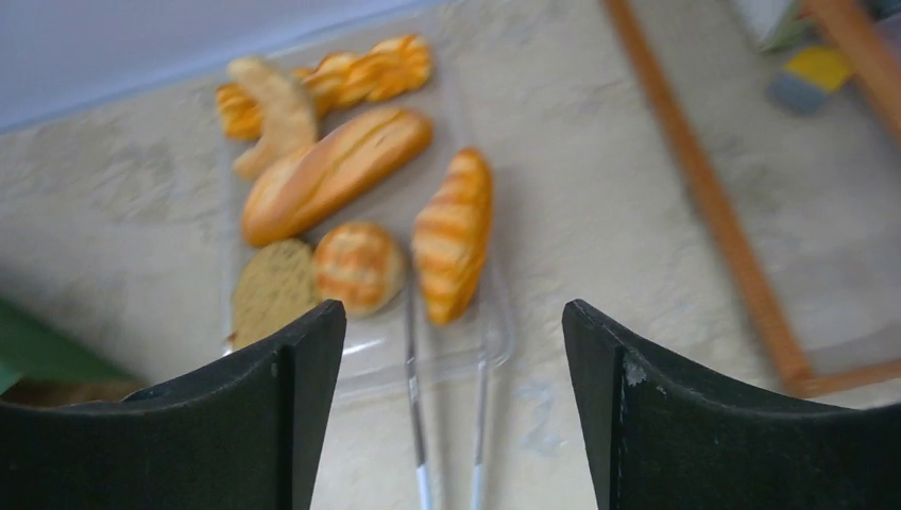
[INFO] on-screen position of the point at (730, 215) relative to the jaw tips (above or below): above
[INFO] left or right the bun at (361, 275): left
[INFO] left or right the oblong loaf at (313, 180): left
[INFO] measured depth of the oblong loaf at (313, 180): 39.2cm
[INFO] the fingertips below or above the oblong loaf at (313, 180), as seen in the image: below
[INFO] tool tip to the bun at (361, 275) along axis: 13.8cm
